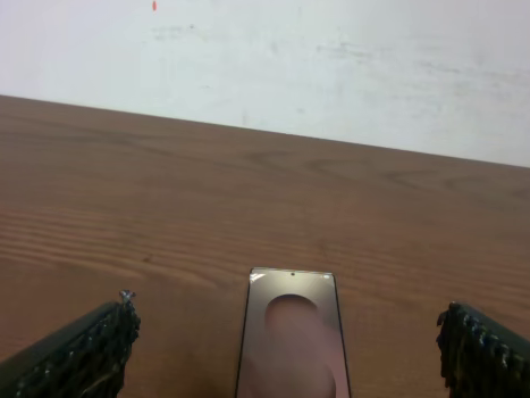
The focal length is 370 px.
**For a student exercise: find the displacement, in the gripper frame, from the fingertips to the phone at (292, 364). (in centimetres) A rough figure will do. Number only. Positive means left and down and forward.**
(+0, +15, +11)

